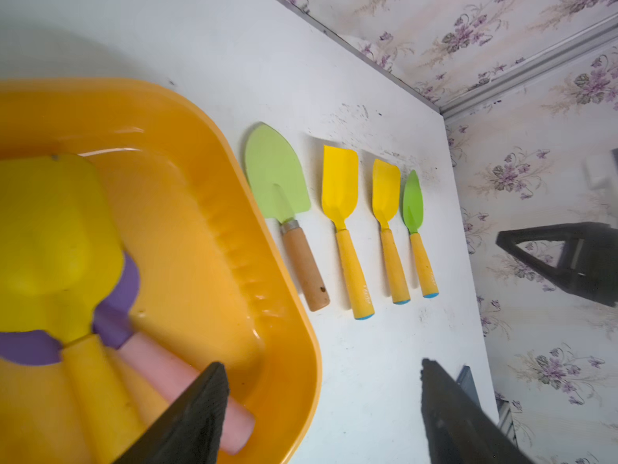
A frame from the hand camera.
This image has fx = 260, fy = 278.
### From the tips of the fingers, how far forward along the approach axis is the yellow shovel seen at x=34, y=245 in mm? Roughly is fine. Return JSON.
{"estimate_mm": 65}

### From the tips of the fingers, how far forward along the approach axis is the purple shovel seen at x=149, y=356 in mm? Roughly is fine. Return JSON.
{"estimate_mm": 58}

### Camera view: the yellow shovel seen at x=34, y=245 left or right of the gripper? Return JSON.
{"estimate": "left"}

